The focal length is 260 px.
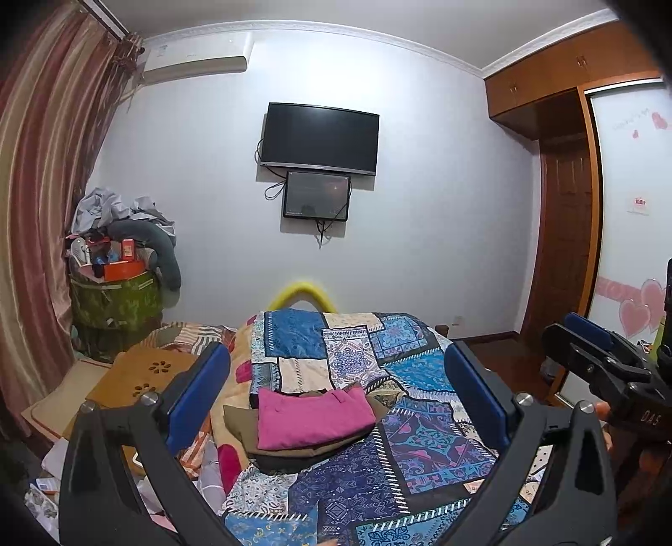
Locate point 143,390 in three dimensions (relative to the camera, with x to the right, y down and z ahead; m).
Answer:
(-0.542, 0.334, 0.512)

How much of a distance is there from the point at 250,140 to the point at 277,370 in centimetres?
140.4

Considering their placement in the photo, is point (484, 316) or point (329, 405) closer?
point (329, 405)

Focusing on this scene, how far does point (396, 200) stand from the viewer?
1.688m

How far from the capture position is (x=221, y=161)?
143.6 centimetres

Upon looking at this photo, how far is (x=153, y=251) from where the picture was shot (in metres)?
1.282

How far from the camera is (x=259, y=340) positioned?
81.7 cm

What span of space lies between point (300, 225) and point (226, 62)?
1306 mm

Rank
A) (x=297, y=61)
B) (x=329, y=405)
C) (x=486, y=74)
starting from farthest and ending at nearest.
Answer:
(x=486, y=74) → (x=297, y=61) → (x=329, y=405)

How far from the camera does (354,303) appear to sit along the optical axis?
1.779 metres

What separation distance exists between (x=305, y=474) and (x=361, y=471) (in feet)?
0.399

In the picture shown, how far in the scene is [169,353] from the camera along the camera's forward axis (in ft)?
2.383

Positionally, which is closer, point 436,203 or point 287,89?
point 287,89

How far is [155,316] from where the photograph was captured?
4.400ft

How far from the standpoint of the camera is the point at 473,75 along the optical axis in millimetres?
1588

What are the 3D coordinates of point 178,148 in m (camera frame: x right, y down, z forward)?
(-1.065, -0.820, 1.354)

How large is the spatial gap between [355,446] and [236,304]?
4.564 feet

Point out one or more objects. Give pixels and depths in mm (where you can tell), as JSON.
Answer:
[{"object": "wardrobe", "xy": [567, 72]}, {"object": "heaped basket", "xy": [116, 303], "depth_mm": 1028}, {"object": "wooden board", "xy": [139, 378], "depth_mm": 550}, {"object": "quilt", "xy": [378, 475], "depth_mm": 310}]
